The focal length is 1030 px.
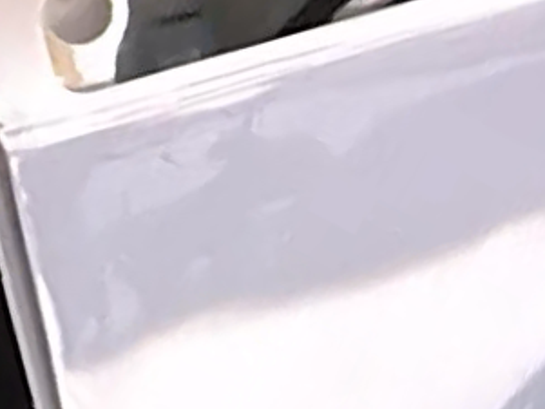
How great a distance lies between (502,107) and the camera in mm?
409

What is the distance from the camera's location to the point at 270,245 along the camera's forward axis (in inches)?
15.99

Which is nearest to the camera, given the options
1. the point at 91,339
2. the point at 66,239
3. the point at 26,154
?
the point at 26,154

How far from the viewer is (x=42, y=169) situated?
330 mm

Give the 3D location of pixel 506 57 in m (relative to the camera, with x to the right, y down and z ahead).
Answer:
(0.088, -0.056, 0.392)

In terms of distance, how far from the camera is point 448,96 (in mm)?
393

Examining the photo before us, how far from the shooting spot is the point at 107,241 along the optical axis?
0.368 metres

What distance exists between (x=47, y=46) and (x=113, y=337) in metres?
0.139

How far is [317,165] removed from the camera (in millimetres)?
385

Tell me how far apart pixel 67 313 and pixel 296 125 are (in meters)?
0.111

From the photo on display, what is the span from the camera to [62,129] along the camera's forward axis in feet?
1.073

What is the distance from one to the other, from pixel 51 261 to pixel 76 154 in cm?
4.7

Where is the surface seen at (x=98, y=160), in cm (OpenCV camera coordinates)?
(-5.8, -1.5, 33.9)

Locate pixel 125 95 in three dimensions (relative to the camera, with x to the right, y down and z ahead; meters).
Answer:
(-0.048, -0.036, 0.334)

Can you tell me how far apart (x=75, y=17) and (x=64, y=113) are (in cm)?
3.3

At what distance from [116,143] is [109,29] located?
37 mm

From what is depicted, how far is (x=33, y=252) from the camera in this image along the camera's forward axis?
1.151ft

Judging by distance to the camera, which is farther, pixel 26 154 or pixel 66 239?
pixel 66 239

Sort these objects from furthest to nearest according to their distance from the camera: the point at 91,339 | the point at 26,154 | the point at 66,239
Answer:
the point at 91,339 → the point at 66,239 → the point at 26,154

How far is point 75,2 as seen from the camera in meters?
0.337

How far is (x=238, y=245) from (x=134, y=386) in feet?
1.217

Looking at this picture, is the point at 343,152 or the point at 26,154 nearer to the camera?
the point at 26,154
